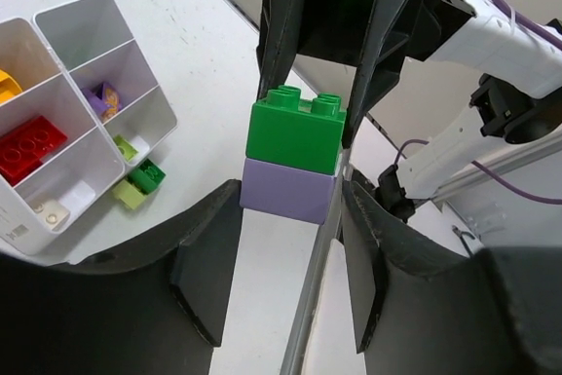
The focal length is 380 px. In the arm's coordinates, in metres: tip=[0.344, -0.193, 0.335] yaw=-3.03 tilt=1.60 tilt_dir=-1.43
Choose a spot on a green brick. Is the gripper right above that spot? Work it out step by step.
Green brick: pixel (295, 132)
Going straight down, the gripper lands at: (45, 345)
Gap right in the picture ~ -0.018 m (measured in the arm's xy plane; from this camera angle, the point appears right of the landing spot)
Gap up in the picture ~ 0.001 m
Picture right, in the arm's axes = (cos(yaw), sin(yaw)) = (cos(-3.03), sin(-3.03)) = (-0.994, -0.111)
Picture up, in the arm's axes = (-sin(yaw), cos(yaw)) = (0.111, -0.994)
Move = gap right * picture right + gap up * picture up = -0.018 * (-0.994, -0.111) + 0.001 * (0.111, -0.994) = (0.018, 0.001) m
New position = tip + move = (0.344, -0.193) + (0.018, 0.001) = (0.362, -0.192) m
Distance to move = sqrt(0.018**2 + 0.001**2) = 0.018 m
Lined up (within 0.02 m)? 0.018 < 0.02, so yes
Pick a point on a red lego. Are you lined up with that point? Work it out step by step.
Red lego: pixel (37, 137)
Going straight down, the gripper lands at: (45, 345)
Gap right in the picture ~ -0.088 m
Gap up in the picture ~ 0.157 m
Picture right, in the arm's axes = (cos(yaw), sin(yaw)) = (cos(-3.03), sin(-3.03)) = (-0.994, -0.111)
Picture up, in the arm's axes = (-sin(yaw), cos(yaw)) = (0.111, -0.994)
Move = gap right * picture right + gap up * picture up = -0.088 * (-0.994, -0.111) + 0.157 * (0.111, -0.994) = (0.105, -0.146) m
New position = tip + move = (0.344, -0.193) + (0.105, -0.146) = (0.449, -0.339) m
Distance to move = sqrt(0.105**2 + (-0.146)**2) = 0.180 m
Lined up (within 0.02 m)? 0.180 >= 0.02, so no
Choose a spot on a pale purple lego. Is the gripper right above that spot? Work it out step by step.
Pale purple lego: pixel (284, 191)
Going straight down, the gripper lands at: (45, 345)
Gap right in the picture ~ -0.010 m (measured in the arm's xy plane; from this camera angle, the point appears right of the landing spot)
Gap up in the picture ~ -0.011 m (measured in the arm's xy plane; from this camera angle, the point appears above the landing spot)
Picture right, in the arm's axes = (cos(yaw), sin(yaw)) = (cos(-3.03), sin(-3.03)) = (-0.994, -0.111)
Picture up, in the arm's axes = (-sin(yaw), cos(yaw)) = (0.111, -0.994)
Move = gap right * picture right + gap up * picture up = -0.010 * (-0.994, -0.111) + (-0.011) * (0.111, -0.994) = (0.009, 0.012) m
New position = tip + move = (0.344, -0.193) + (0.009, 0.012) = (0.353, -0.181) m
Distance to move = sqrt(0.009**2 + 0.012**2) = 0.015 m
Lined up (within 0.02 m)? 0.015 < 0.02, so yes
